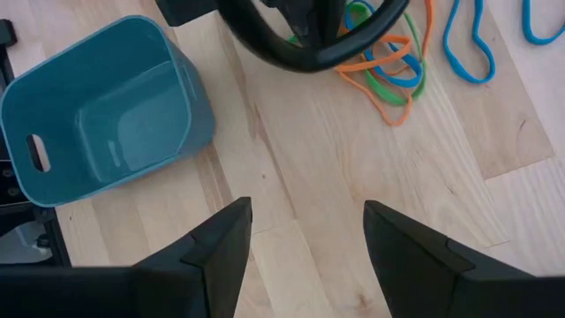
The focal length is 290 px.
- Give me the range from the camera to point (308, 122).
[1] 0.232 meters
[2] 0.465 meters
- [1] 0.232 meters
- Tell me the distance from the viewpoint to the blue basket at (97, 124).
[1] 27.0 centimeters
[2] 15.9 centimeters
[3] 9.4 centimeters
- [1] 27.0 centimeters
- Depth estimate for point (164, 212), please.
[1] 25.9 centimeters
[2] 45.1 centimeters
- [1] 25.9 centimeters
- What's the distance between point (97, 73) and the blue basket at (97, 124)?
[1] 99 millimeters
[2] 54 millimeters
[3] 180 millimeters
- [2] 54 millimeters
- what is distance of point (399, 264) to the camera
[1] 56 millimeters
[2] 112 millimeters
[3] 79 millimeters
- [3] 79 millimeters
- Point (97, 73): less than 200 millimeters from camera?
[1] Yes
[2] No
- [2] No
